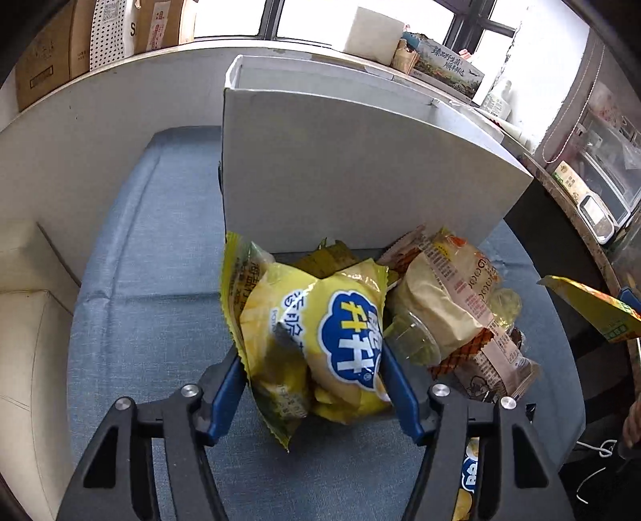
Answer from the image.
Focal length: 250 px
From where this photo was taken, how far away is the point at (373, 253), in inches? 8.2 inches.
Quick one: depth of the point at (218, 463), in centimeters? 9.9 centimeters.
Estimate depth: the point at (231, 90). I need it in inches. 3.2 inches.
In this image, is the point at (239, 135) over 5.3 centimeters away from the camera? Yes.
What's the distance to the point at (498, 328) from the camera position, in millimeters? 144 millimeters.
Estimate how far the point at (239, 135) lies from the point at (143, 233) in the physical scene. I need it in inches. 5.2 inches.
